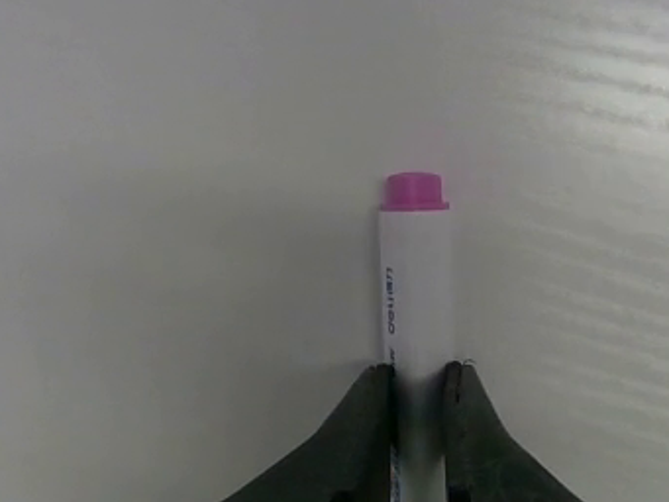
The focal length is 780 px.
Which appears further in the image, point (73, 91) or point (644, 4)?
point (73, 91)

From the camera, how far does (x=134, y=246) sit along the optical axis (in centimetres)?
15.5

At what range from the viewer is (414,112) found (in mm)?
142

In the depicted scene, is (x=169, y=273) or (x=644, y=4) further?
(x=169, y=273)

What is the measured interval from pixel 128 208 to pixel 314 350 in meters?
0.04

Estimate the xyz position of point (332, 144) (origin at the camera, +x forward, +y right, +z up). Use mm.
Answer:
(146, 0, 20)

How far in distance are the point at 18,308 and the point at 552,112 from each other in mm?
109

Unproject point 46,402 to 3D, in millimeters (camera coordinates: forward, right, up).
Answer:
(160, -56, -30)

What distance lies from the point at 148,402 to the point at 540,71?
9.8 centimetres

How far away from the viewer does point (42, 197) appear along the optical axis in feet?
0.52

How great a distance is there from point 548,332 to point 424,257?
2.7 centimetres

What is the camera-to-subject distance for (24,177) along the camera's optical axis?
0.518ft

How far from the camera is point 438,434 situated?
0.14 metres

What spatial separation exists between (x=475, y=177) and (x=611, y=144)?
2.5cm

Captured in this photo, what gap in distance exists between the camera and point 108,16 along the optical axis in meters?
0.15

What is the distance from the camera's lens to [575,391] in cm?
14.0

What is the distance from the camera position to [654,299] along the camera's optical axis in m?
0.14

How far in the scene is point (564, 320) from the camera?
0.14 metres

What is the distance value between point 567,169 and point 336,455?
0.231 ft

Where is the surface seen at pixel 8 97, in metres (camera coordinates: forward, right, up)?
(0.158, -0.061, 0.029)
